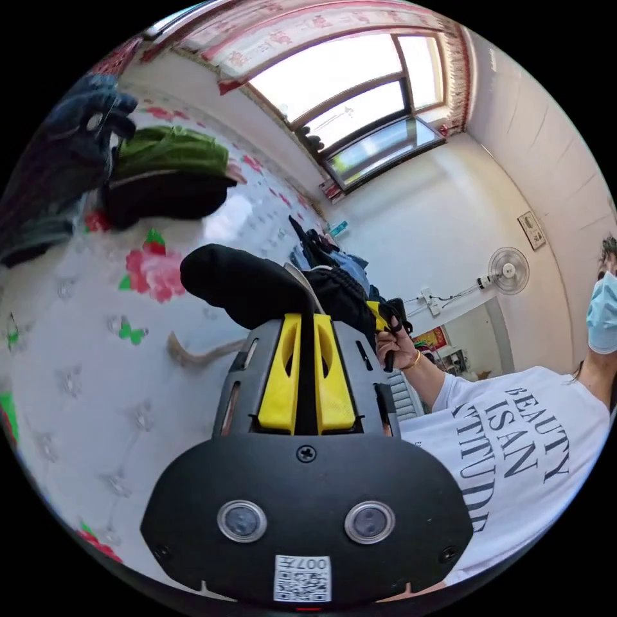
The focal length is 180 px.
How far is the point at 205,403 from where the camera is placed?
283 millimetres

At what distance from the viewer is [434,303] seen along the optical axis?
63.67 inches

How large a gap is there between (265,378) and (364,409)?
0.144 feet

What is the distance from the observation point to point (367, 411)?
6.3 cm

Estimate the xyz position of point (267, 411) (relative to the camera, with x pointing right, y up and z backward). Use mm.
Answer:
(-17, -38, -63)

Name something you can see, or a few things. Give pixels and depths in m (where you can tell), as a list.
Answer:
- flowered bed (77, 360)
- folded black pants (258, 289)
- cream drawstring (195, 357): 0.311 m

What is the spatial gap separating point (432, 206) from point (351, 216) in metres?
0.957

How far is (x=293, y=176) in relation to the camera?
1.537 m

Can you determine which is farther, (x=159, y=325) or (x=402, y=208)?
(x=402, y=208)

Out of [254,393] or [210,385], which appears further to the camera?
[210,385]

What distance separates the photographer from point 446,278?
5.031 ft

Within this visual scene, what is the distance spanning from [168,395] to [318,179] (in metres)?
2.259

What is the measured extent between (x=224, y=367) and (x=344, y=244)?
2016 millimetres

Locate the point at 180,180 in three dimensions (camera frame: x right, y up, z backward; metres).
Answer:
(-0.247, 0.251, -0.232)

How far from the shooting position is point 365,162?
1633 millimetres

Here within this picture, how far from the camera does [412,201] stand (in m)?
1.600

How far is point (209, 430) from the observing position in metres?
0.260

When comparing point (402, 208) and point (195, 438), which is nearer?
point (195, 438)
